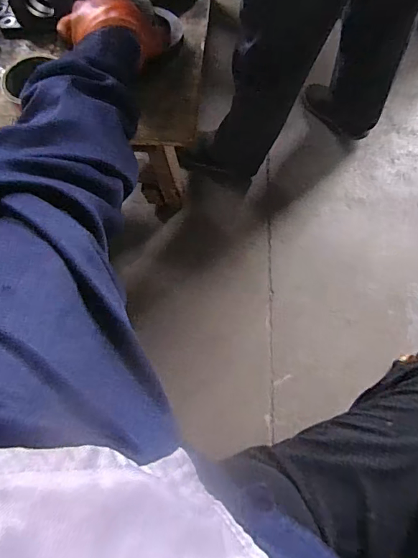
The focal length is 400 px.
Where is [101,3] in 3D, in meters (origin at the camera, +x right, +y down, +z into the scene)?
(-0.121, -0.313, 0.402)

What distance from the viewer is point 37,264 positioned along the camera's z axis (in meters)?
0.215

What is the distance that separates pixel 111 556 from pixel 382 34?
114.1 centimetres

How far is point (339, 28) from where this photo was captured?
0.924m

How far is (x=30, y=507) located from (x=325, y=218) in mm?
941

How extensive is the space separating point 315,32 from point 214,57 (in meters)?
0.279

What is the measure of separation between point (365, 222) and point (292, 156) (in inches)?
9.76

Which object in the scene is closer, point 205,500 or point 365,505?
point 205,500

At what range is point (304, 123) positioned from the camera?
102.8cm

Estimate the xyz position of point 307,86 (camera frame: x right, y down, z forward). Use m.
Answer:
(0.261, -0.511, 1.008)

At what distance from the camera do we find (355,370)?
94.4 centimetres

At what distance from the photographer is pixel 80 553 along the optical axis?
0.142 m

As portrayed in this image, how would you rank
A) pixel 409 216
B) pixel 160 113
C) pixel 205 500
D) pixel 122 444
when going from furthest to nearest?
1. pixel 409 216
2. pixel 160 113
3. pixel 205 500
4. pixel 122 444

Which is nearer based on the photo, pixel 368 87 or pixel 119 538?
pixel 119 538

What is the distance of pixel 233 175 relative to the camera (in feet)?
3.239

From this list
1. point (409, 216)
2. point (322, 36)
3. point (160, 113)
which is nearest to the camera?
point (160, 113)

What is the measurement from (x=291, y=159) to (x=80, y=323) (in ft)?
3.113

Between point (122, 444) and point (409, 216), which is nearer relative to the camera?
point (122, 444)

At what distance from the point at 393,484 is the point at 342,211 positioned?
0.675m

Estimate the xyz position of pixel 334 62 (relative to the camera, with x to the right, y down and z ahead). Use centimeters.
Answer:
(32.5, -56.1, 98.1)

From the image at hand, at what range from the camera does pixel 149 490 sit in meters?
0.170

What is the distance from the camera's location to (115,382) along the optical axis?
0.210 m

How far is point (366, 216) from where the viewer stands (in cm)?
99.6
